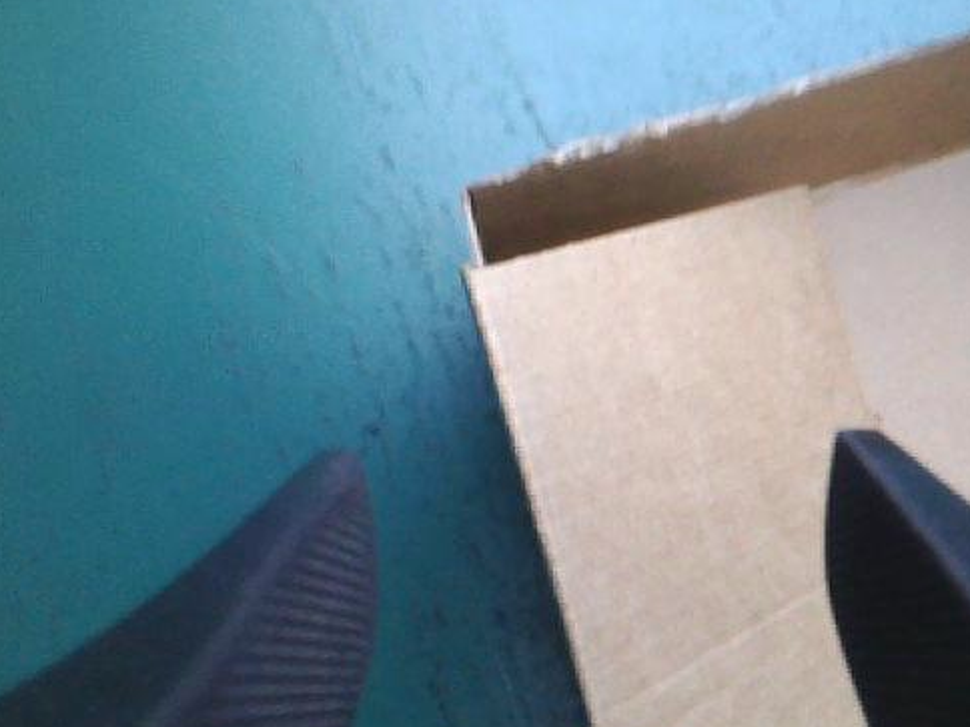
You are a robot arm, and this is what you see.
What is the lateral distance, with direction, from the gripper tips to the box at x=964, y=247?
=> 11.6cm to the right
Let me know the depth of the box at x=964, y=247.
=> ~30.7cm
